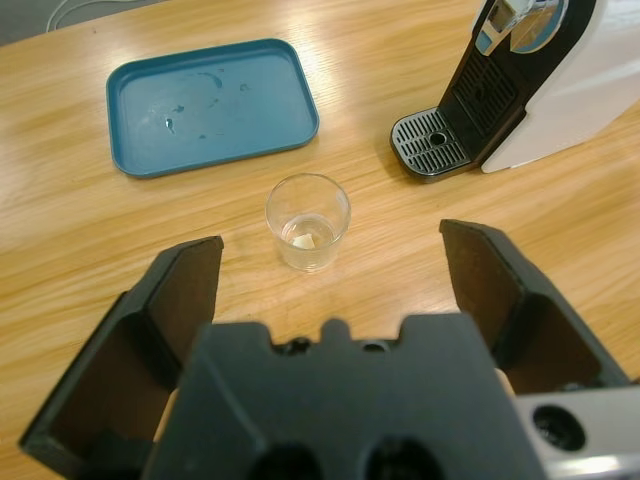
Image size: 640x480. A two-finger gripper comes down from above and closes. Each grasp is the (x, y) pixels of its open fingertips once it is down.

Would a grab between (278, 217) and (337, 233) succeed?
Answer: No

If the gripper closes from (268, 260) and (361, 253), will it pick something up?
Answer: No

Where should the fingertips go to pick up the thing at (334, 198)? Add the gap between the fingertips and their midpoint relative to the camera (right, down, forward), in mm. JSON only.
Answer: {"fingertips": [[259, 222], [356, 224]], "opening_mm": 90, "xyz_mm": [-17, -33, 277]}

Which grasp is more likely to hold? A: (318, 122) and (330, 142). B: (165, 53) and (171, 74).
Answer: B

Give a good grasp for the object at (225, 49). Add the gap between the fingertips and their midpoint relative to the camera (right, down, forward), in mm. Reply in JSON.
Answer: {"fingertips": [[192, 46], [202, 71]], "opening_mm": 45, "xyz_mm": [-168, -261, 384]}

